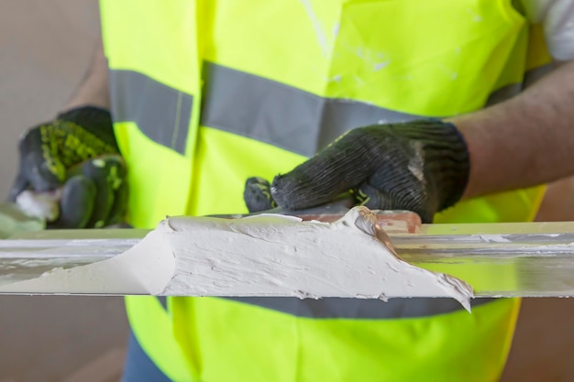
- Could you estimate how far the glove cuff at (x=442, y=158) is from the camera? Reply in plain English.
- It's about 671 mm away.
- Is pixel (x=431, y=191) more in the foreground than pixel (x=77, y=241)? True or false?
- false
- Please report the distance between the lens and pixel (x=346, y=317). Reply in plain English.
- About 738 mm.
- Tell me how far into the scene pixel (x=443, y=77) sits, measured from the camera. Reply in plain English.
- 720 mm.
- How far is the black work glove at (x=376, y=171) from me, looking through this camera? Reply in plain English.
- That's 647 mm.
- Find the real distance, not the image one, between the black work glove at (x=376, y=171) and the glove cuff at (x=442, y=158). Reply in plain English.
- That's roughly 61 mm.
